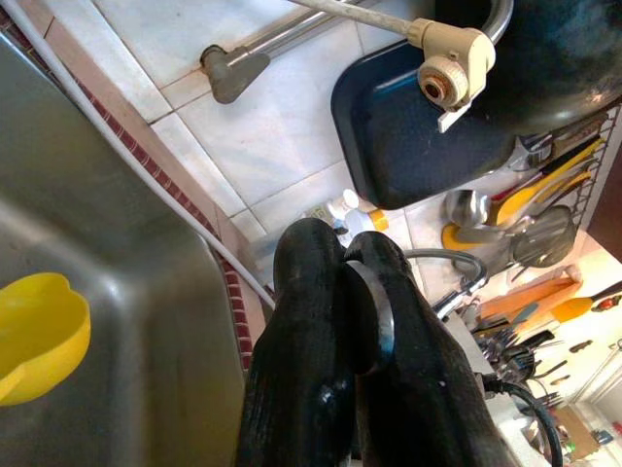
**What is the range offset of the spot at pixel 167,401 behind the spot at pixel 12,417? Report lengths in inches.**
about 3.8 inches

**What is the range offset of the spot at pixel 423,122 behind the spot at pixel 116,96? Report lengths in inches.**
about 4.5 inches

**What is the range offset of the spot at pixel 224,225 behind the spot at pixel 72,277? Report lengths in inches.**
about 5.0 inches

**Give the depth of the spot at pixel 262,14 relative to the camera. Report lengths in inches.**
about 16.3 inches

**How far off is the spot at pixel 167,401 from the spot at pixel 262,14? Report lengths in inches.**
about 16.8 inches

